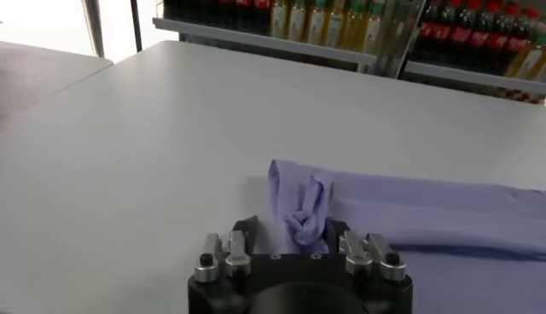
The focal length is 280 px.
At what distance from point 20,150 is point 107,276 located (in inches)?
7.09

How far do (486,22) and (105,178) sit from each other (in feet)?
3.33

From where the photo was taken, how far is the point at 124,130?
317 mm

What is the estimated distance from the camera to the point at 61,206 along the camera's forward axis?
0.751 ft

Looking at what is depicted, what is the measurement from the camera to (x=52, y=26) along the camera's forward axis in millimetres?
1742

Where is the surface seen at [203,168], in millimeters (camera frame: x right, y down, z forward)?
(-71, 7, 286)

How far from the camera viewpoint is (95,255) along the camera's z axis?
0.656ft

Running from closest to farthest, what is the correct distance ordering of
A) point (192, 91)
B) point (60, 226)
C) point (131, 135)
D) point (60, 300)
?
point (60, 300)
point (60, 226)
point (131, 135)
point (192, 91)

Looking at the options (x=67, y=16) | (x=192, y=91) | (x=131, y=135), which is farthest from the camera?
(x=67, y=16)

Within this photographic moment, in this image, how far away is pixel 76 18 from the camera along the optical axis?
1.69m

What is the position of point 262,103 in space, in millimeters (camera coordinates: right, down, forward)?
(-16, -84, 408)

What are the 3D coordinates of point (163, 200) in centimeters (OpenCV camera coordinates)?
(-9.6, 3.4, 24.7)

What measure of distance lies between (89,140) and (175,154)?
0.09m

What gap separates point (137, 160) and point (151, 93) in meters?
0.15

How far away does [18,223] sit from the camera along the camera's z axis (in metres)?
0.21

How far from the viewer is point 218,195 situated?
0.26m

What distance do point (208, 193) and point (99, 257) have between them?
9.7 cm

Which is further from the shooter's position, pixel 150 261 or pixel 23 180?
pixel 23 180

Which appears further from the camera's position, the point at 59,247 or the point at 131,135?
the point at 131,135

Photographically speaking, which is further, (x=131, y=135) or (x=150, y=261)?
(x=131, y=135)

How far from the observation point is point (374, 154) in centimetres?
34.1

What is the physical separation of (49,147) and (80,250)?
0.14 m

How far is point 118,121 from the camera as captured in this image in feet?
1.08
